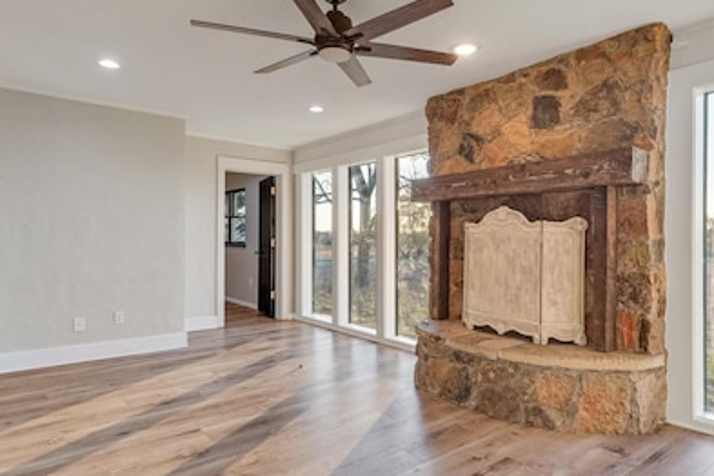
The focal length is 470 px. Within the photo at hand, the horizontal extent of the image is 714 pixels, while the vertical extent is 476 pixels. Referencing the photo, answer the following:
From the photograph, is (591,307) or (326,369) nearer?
(591,307)

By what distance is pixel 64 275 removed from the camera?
457cm

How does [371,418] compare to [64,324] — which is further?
[64,324]

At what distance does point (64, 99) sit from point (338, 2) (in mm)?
3382

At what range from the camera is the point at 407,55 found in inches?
102

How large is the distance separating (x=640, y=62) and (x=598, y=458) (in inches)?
96.2

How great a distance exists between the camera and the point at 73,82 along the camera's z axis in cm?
417

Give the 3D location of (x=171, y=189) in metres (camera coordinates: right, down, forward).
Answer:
(-2.00, -0.52, 5.15)

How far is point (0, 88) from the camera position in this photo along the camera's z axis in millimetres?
4245

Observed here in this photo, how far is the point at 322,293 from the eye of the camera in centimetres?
671

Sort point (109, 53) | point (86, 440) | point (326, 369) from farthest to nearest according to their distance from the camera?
point (326, 369) > point (109, 53) > point (86, 440)

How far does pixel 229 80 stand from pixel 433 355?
2836mm

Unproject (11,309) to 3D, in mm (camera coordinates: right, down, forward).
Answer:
(-3112, 652, 4313)

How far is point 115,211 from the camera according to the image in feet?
15.9

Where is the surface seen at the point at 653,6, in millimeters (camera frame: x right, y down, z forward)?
(1723, -1343, 2702)

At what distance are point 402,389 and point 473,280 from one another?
3.45ft

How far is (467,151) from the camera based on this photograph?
4105 mm

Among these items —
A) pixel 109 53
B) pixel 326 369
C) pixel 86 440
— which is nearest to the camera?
pixel 86 440

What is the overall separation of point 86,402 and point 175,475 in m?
1.49

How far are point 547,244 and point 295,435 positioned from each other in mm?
2147

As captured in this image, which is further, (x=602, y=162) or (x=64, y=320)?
(x=64, y=320)

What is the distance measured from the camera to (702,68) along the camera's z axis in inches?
114

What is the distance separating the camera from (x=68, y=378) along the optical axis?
4072 mm
